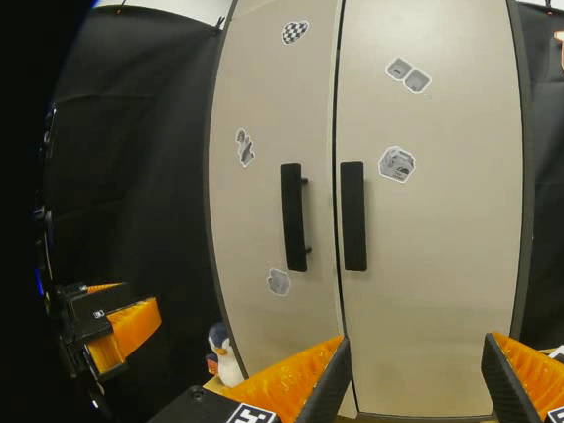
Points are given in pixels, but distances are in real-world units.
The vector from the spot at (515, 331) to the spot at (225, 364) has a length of 667 mm.
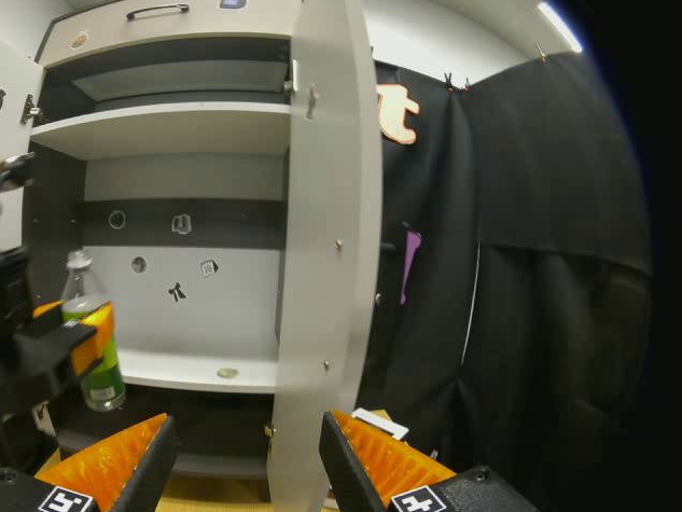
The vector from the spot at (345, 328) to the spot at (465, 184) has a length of 1087 mm.
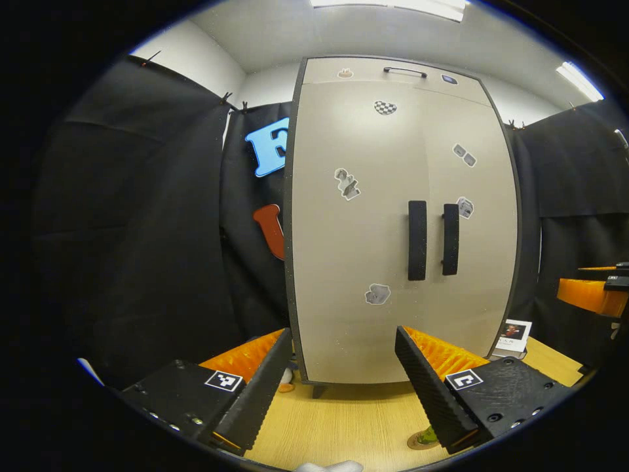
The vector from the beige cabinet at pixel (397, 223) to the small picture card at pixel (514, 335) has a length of 640 mm.
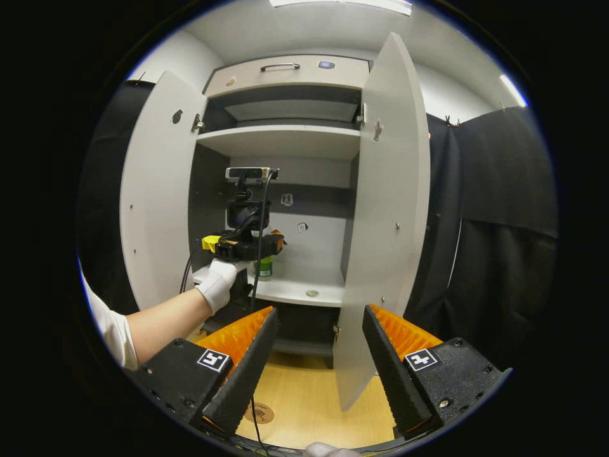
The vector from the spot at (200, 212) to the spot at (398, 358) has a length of 658 mm.
